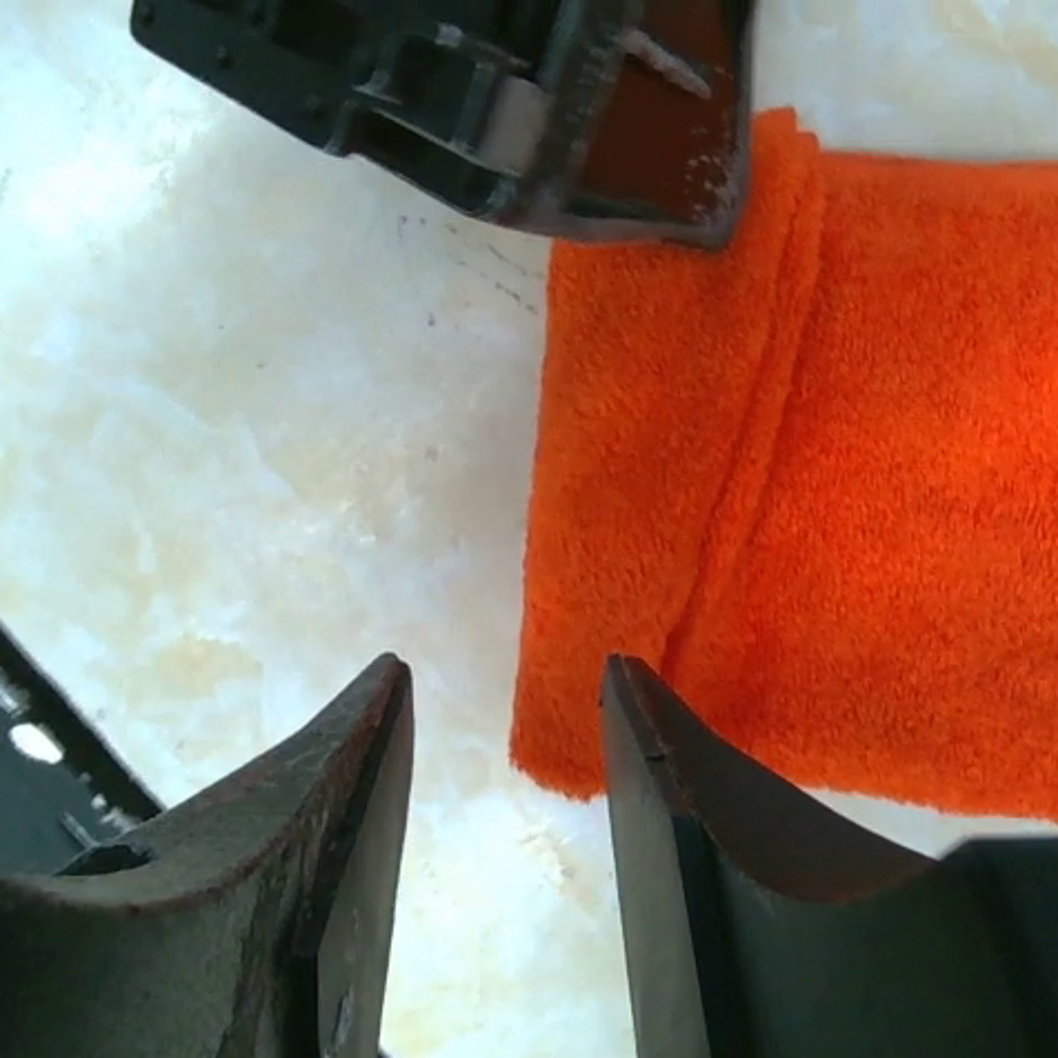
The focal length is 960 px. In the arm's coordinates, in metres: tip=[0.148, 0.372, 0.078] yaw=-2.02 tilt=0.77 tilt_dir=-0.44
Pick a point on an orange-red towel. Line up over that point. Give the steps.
Orange-red towel: pixel (1005, 483)
Going straight down, the gripper lands at: (519, 615)
Error right in the picture ≈ 0.098 m
Error up in the picture ≈ 0.027 m
Picture right, in the arm's axes = (cos(yaw), sin(yaw)) = (cos(-2.02), sin(-2.02)) = (-0.434, -0.901)
Picture up, in the arm's axes = (-sin(yaw), cos(yaw)) = (0.901, -0.434)
Move = error right · picture right + error up · picture up = 0.098 · (-0.434, -0.901) + 0.027 · (0.901, -0.434) = (-0.018, -0.100) m
Target = tip + move = (0.148, 0.372) + (-0.018, -0.100) = (0.130, 0.272) m
Distance to move = √((-0.018)² + (-0.100)²) = 0.102 m
Lined up before moving (within 0.02 m)? 0.102 ≥ 0.02, so no
